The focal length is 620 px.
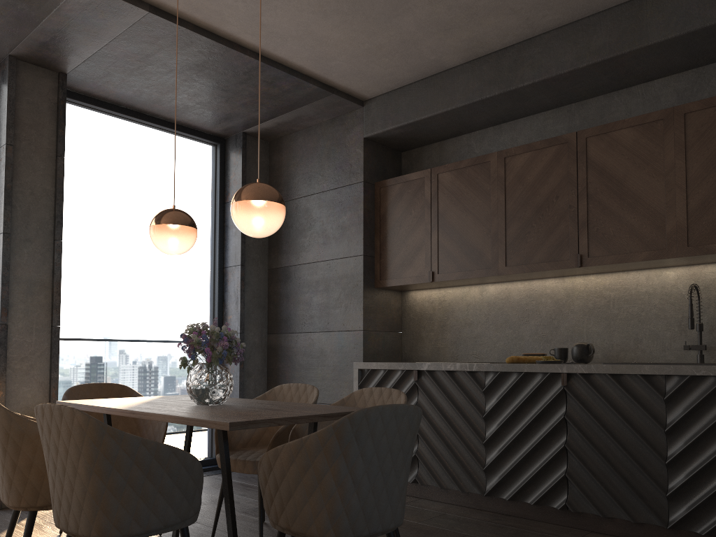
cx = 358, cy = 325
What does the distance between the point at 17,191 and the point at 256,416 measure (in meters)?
2.94

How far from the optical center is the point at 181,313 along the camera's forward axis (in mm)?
5351

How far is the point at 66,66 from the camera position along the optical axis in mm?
4301

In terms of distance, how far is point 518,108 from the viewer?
14.3ft

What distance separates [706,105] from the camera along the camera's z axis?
3.40 m

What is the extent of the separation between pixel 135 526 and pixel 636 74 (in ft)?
12.4

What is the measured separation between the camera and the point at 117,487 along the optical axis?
200cm

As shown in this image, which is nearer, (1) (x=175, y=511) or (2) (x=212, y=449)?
(1) (x=175, y=511)

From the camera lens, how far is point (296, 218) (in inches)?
216

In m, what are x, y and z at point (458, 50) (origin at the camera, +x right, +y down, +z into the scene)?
(0.68, -1.85, 4.16)

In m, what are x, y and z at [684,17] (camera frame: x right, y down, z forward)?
(1.78, -1.68, 3.37)

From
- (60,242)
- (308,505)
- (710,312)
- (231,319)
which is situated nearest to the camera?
(308,505)

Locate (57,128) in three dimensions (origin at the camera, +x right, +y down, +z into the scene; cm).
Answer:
(-212, -139, 436)

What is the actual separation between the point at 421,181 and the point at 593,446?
2.32 m

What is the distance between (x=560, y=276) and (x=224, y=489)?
2.87 metres

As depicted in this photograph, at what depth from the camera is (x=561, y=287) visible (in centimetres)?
429

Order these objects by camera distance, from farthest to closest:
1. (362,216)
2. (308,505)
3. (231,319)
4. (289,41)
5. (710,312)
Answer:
1. (231,319)
2. (362,216)
3. (289,41)
4. (710,312)
5. (308,505)

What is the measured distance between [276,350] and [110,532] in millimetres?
3625

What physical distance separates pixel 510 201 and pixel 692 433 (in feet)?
6.12

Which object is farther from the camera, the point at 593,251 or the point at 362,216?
the point at 362,216

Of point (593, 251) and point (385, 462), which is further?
point (593, 251)

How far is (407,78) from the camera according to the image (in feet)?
15.0

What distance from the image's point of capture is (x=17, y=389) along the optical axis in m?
4.13
